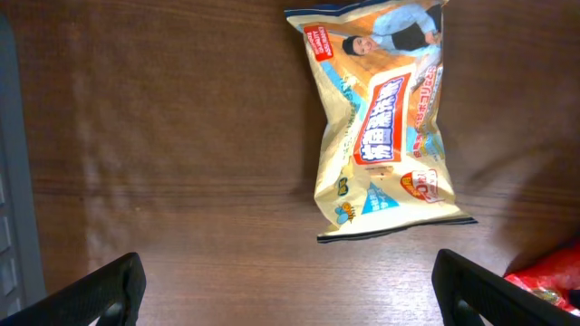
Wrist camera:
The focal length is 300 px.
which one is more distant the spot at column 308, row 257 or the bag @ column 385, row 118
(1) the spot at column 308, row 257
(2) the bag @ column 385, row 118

1

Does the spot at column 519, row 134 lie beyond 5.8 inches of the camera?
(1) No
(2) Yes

2

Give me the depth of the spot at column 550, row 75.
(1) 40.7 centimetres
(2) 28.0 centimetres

2

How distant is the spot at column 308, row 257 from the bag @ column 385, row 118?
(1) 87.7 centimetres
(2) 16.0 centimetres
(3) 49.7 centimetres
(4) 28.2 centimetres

2

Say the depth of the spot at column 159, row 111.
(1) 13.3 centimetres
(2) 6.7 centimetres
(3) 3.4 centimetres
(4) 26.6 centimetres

4

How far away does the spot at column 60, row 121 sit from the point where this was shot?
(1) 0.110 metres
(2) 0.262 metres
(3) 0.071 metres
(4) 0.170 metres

2

